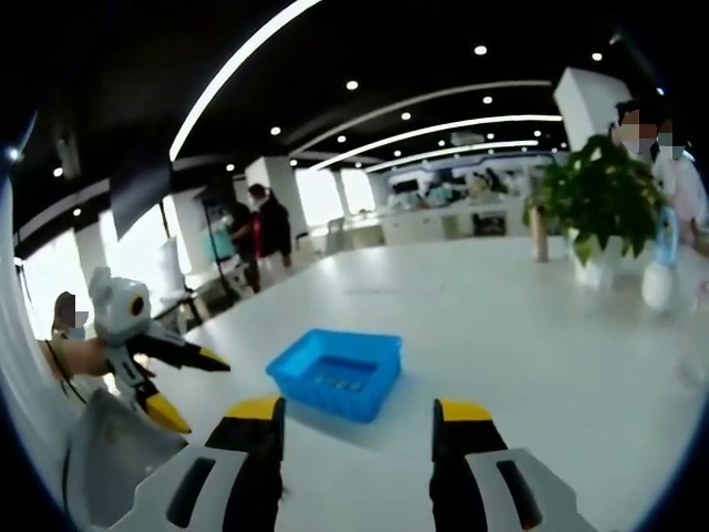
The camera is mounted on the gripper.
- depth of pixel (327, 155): 4.37 meters
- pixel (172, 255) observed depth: 0.74 meters
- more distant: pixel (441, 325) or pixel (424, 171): pixel (424, 171)
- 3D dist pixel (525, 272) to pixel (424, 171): 4.85 meters
